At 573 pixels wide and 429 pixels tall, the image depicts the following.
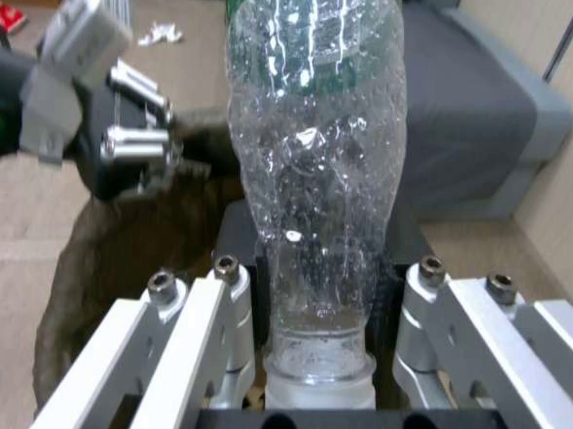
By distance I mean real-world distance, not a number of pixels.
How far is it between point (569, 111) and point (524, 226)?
11.17 inches

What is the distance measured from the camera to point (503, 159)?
703 mm

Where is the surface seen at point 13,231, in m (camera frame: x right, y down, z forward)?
(-0.663, 0.030, 0.772)

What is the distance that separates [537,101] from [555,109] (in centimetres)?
3.6

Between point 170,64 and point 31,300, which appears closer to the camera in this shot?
point 31,300

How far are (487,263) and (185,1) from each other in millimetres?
1866

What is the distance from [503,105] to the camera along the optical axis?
66.5 cm

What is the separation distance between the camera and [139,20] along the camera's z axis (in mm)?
1664

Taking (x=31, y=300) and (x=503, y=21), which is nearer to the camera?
(x=31, y=300)

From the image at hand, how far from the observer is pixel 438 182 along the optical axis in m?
0.713

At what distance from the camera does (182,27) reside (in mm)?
1636

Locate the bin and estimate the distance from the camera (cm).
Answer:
[73,279], 24.0 cm

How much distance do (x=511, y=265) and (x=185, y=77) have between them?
4.056 ft

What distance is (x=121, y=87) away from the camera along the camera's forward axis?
0.750 ft

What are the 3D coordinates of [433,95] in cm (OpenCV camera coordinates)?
(31.4, -19.0, 66.9)

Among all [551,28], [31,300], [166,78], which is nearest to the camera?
[31,300]

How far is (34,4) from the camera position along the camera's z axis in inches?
61.38

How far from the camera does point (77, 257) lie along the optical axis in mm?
244

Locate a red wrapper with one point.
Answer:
(6, 15)

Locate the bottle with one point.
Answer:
(316, 157)
